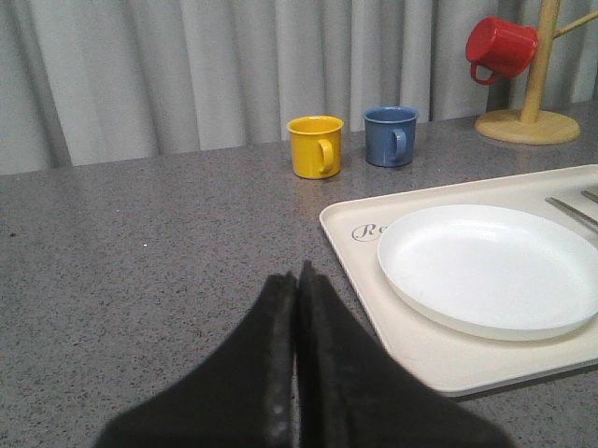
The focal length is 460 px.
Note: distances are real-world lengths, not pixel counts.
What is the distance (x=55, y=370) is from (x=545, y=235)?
43.8cm

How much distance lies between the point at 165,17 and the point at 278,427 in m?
0.726

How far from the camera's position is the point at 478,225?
0.477m

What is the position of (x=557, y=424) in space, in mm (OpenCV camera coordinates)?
(155, 133, 278)

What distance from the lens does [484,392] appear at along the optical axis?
0.302 m

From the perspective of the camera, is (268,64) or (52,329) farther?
(268,64)

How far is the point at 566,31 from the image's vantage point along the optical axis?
25.89 inches

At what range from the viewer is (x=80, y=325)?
1.271 ft

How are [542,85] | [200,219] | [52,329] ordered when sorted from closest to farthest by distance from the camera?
[52,329]
[200,219]
[542,85]

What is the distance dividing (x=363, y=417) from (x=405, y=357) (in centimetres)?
28.9

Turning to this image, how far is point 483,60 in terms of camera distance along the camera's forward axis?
0.684 metres

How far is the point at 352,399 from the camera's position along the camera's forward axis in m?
0.066

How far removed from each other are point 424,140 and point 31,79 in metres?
0.611

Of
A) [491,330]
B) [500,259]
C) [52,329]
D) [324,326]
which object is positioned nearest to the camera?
[324,326]

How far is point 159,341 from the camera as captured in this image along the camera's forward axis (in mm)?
364

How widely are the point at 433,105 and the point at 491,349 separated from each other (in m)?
0.597

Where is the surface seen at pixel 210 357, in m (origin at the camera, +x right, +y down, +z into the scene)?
(-0.015, 0.027, 0.079)

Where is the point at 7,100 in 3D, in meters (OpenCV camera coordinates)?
(-0.428, -0.151, 0.675)

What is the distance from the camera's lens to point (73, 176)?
2.284ft

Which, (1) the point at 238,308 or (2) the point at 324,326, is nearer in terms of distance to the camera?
(2) the point at 324,326

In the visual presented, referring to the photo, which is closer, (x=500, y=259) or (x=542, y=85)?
(x=500, y=259)

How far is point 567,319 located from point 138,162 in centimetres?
62.3

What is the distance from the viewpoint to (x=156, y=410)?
6.1 cm
